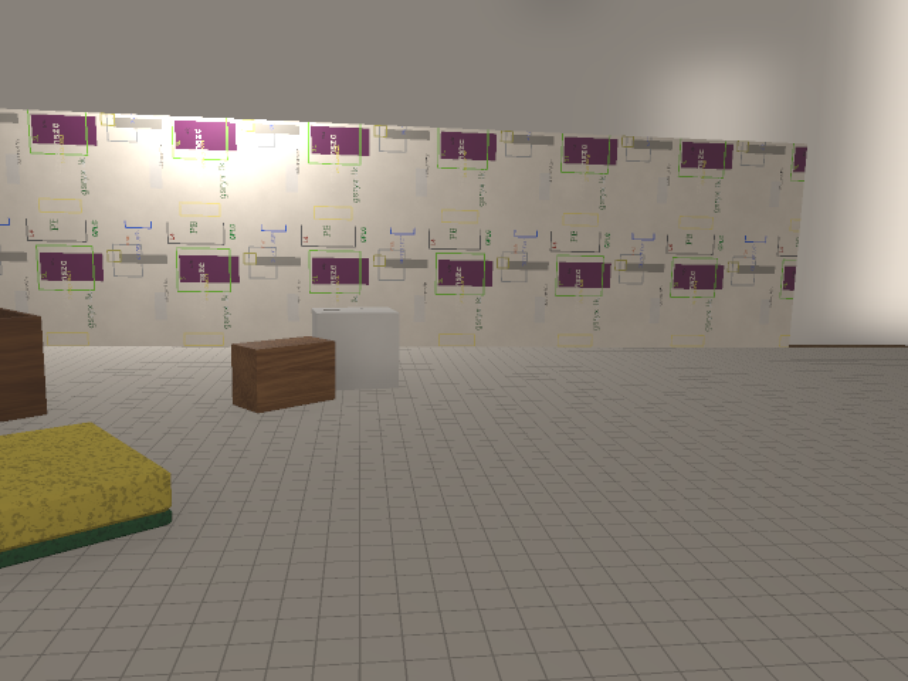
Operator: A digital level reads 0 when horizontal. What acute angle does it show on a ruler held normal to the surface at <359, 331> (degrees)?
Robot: 0 degrees.
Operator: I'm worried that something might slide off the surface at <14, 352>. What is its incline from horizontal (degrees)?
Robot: 90 degrees.
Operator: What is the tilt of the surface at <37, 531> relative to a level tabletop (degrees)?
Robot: 89 degrees.
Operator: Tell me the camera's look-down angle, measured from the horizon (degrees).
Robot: 8 degrees.
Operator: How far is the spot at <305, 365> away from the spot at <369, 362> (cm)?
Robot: 7 cm.
